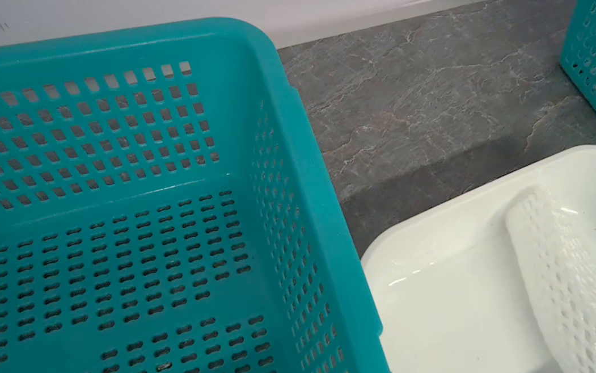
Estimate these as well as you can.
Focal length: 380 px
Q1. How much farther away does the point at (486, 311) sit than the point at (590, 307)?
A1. 53 mm farther.

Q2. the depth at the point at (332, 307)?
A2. Approximately 173 mm.

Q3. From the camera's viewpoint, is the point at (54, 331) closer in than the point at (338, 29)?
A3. Yep.

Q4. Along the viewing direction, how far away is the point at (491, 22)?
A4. 423 mm or so.

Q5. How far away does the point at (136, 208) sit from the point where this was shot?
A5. 310 mm.

